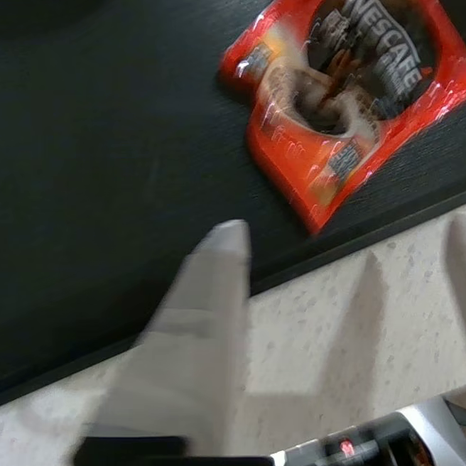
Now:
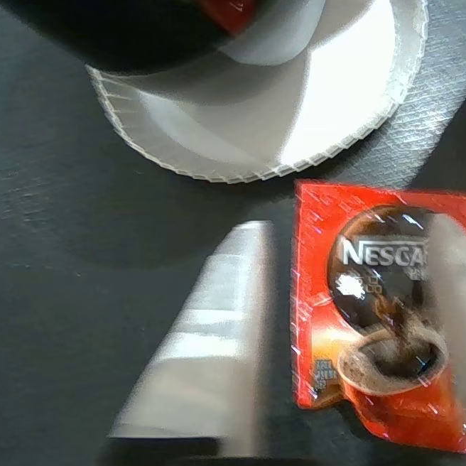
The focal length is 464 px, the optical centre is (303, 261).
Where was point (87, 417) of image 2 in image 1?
[20, 218]
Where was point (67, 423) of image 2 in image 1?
[2, 228]
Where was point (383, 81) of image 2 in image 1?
out of view
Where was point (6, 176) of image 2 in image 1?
out of view
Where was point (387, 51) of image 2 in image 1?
out of view
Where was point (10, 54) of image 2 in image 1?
out of view
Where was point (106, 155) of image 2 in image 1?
out of view
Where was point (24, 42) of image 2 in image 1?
out of view
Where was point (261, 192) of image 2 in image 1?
out of view
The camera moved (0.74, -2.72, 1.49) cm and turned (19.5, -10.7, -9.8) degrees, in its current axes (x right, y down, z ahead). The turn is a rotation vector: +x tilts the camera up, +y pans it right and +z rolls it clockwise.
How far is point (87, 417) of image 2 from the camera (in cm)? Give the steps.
Match in image 1: (20, 218)
Lens distortion: small
Corrected for the turn = (20, 218) rotated by (-19.5, 10.7, 9.8) degrees = (123, 337)
Disparity in y = 337 - 417 = -80 px
Pixels from centre = 337 - 261 = 76 px
Depth = (focal length * move down - pixels from centre * move ahead) / disparity = (464 * (-2.72) - 76 * 1.49) / (-80) = (-1262.08 - 113.24) / (-80) = -1375.32 / (-80) = 17.2 cm
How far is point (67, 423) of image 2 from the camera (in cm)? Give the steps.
Match in image 1: (2, 228)
Lens distortion: small
Corrected for the turn = (2, 228) rotated by (-19.5, 10.7, 9.8) degrees = (105, 343)
Disparity in y = 343 - 423 = -80 px
Pixels from centre = 343 - 261 = 82 px
Depth = (focal length * move down - pixels from centre * move ahead) / disparity = (464 * (-2.72) - 82 * 1.49) / (-80) = (-1262.08 - 122.18) / (-80) = -1384.26 / (-80) = 17.3 cm
